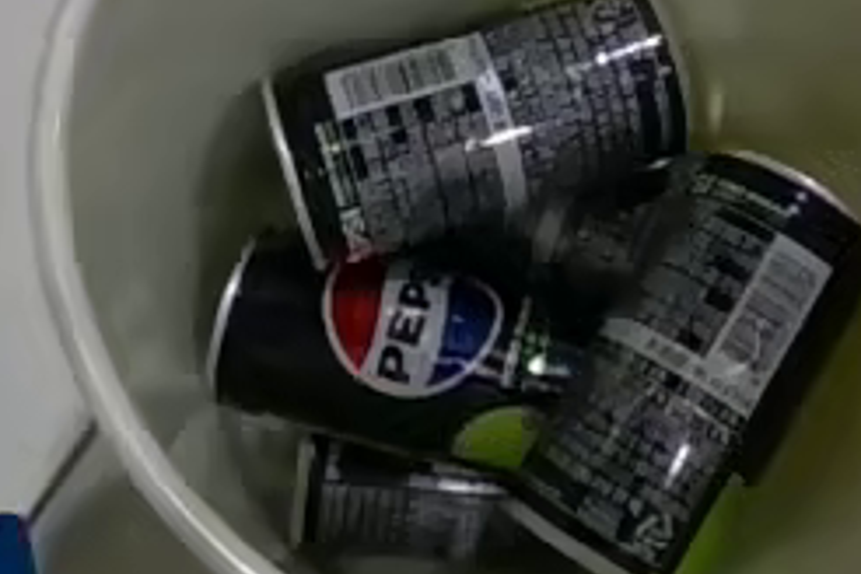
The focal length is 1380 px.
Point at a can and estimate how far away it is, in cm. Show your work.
Location: (470, 106)
Endpoints: (285, 172), (683, 74)
Apparent size = sqrt((683 - 285)**2 + (172 - 74)**2) = 410 px
Physical size ~ 10.6 cm
Depth = focal length * physical size / apparent size = 1380 * 10.6 / 410 = 35.7 cm
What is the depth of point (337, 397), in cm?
37.1
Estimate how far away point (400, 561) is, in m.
0.400
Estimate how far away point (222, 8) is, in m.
0.317
